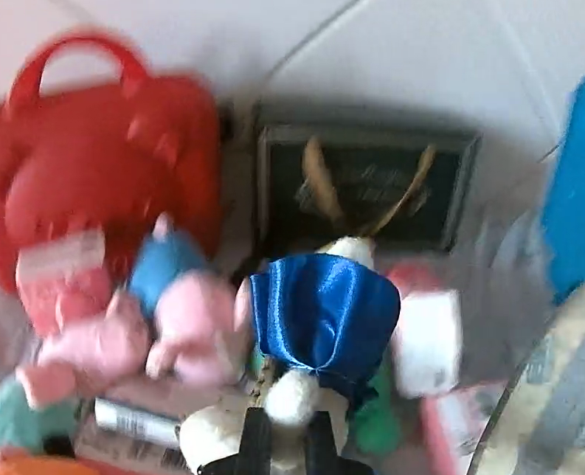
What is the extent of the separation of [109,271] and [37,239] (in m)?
0.099

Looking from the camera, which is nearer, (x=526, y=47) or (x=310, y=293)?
(x=310, y=293)

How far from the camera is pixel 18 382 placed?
0.952 ft

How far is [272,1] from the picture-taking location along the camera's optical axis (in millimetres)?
548

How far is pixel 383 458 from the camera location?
13.42 inches

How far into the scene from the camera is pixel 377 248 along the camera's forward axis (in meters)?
0.588

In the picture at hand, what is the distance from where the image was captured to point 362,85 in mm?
624

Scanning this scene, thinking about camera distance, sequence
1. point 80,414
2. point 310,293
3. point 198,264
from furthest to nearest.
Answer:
point 198,264
point 80,414
point 310,293

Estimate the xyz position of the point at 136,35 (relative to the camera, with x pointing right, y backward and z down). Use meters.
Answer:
(-0.203, -0.543, -0.278)

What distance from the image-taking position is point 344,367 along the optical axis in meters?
0.125

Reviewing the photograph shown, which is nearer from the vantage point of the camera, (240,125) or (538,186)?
(240,125)

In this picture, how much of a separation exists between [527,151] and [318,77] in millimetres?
385

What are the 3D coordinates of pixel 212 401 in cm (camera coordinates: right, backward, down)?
(-6.0, -31.9, 12.1)

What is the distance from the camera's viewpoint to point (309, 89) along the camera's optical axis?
61.9cm

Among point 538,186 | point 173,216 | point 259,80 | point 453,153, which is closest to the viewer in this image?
point 173,216

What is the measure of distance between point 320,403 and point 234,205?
1.612 ft

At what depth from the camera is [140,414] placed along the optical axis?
28.3 centimetres

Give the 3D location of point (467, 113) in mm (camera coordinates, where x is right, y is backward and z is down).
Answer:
(272, -661, -202)

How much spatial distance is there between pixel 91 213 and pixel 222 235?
0.199 m

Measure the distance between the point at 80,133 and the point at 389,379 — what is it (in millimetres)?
364

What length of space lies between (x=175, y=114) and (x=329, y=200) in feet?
0.677

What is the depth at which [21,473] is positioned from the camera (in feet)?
0.713
